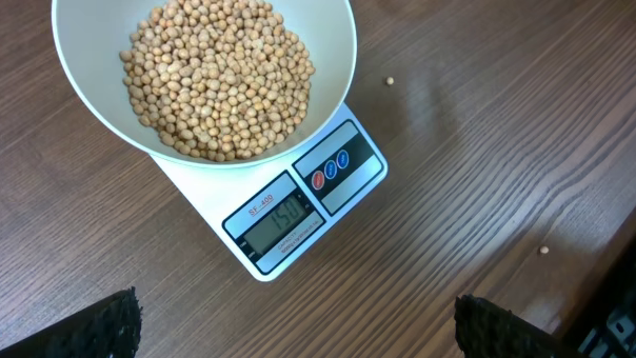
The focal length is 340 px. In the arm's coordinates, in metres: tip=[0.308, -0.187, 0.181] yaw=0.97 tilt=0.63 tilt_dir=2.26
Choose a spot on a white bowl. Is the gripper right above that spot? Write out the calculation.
White bowl: at (93, 22)
Where the gripper would land: (259, 264)
Error right in the image ≈ -0.107 m
Error up in the image ≈ 0.145 m
Image right, in the arm's axes = (cos(yaw), sin(yaw)) = (cos(0.97), sin(0.97)) = (0.565, 0.825)
Image up, in the arm's axes = (-sin(yaw), cos(yaw)) = (-0.825, 0.565)
Move = error right × image right + error up × image up = -0.107 × (0.565, 0.825) + 0.145 × (-0.825, 0.565) = (-0.180, -0.006) m
Target = tip + move = (0.308, -0.187) + (-0.180, -0.006) = (0.128, -0.193) m
Length of the move = √((-0.180)² + (-0.006)²) = 0.180 m
Lined up (within 0.02 m)? 0.180 ≥ 0.02, so no
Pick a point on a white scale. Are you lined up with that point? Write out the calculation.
White scale: at (271, 204)
Where the gripper would land: (259, 264)
Error right in the image ≈ 0.008 m
Error up in the image ≈ 0.047 m
Image right, in the arm's axes = (cos(yaw), sin(yaw)) = (cos(0.97), sin(0.97)) = (0.565, 0.825)
Image up, in the arm's axes = (-sin(yaw), cos(yaw)) = (-0.825, 0.565)
Move = error right × image right + error up × image up = 0.008 × (0.565, 0.825) + 0.047 × (-0.825, 0.565) = (-0.034, 0.033) m
Target = tip + move = (0.308, -0.187) + (-0.034, 0.033) = (0.274, -0.154) m
Length of the move = √((-0.034)² + 0.033²) = 0.047 m
Lined up (within 0.02 m)? 0.047 ≥ 0.02, so no
